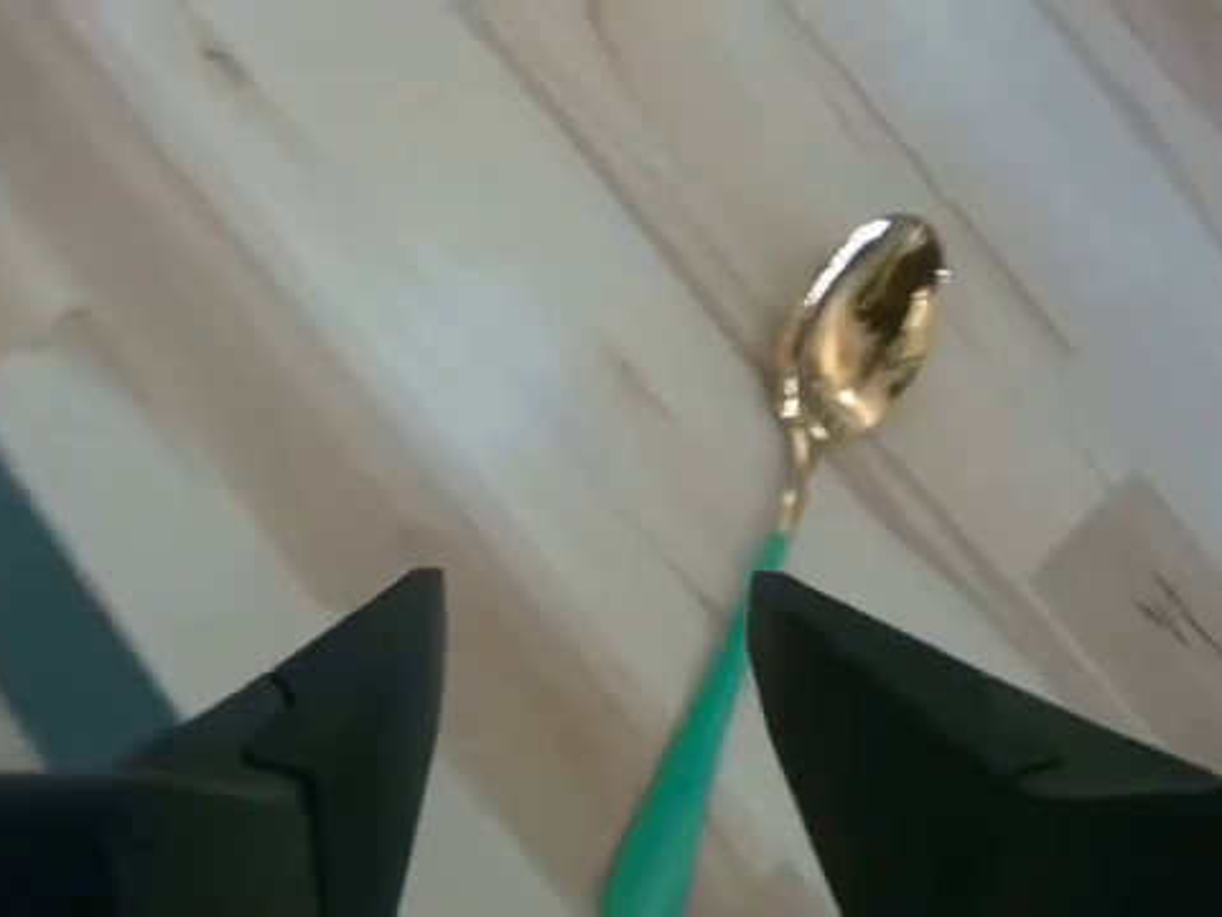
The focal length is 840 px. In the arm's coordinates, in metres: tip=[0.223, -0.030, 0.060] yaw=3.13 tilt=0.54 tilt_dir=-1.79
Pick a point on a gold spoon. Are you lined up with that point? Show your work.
Gold spoon: pixel (864, 322)
Where the gripper would land: (543, 604)
Offset right in the image ≈ 0.068 m
Offset up in the image ≈ 0.058 m
Image right, in the arm's axes = (cos(yaw), sin(yaw)) = (cos(3.13), sin(3.13)) = (-1.000, 0.012)
Image up, in the arm's axes = (-sin(yaw), cos(yaw)) = (-0.012, -1.000)
Move = offset right * image right + offset up * image up = 0.068 * (-1.000, 0.012) + 0.058 * (-0.012, -1.000) = (-0.069, -0.057) m
Target = tip + move = (0.223, -0.030) + (-0.069, -0.057) = (0.154, -0.087) m
Distance to move = sqrt((-0.069)^2 + (-0.057)^2) = 0.089 m
Lined up (within 0.02 m)? 0.089 >= 0.02, so no
